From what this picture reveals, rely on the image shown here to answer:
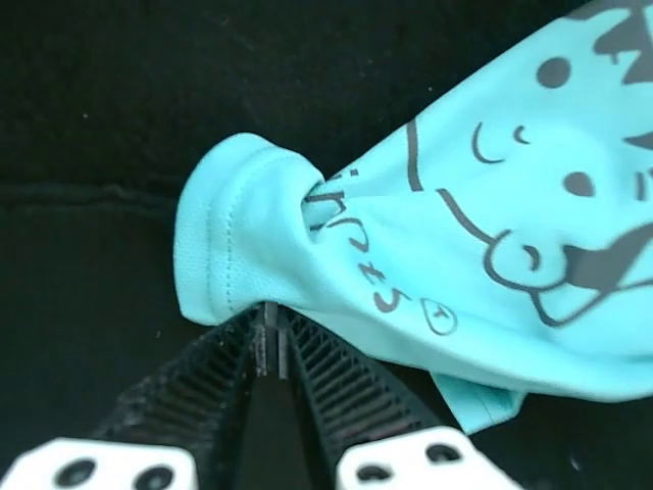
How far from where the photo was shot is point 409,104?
189 millimetres

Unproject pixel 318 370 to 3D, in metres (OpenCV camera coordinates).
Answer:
(0.001, 0.029, 0.103)

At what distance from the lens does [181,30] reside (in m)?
0.18

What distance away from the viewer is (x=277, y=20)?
175 mm

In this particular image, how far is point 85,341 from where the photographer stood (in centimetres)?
19.3

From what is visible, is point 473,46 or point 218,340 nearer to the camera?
point 218,340

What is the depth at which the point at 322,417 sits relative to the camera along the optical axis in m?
0.09

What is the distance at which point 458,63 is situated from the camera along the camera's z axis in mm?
182

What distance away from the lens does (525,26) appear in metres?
0.17

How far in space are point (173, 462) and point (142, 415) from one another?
0.056ft

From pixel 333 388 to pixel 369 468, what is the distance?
0.02 m

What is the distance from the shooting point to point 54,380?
0.20m

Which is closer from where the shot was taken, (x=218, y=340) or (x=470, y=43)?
(x=218, y=340)

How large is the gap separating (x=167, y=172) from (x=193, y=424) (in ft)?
0.41

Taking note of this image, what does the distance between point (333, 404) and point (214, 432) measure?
2.3 centimetres

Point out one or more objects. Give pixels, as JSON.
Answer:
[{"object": "teal shirt", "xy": [440, 236]}]

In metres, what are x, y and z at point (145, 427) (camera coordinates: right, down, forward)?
(-0.030, 0.033, 0.083)

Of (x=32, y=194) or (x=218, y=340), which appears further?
(x=32, y=194)
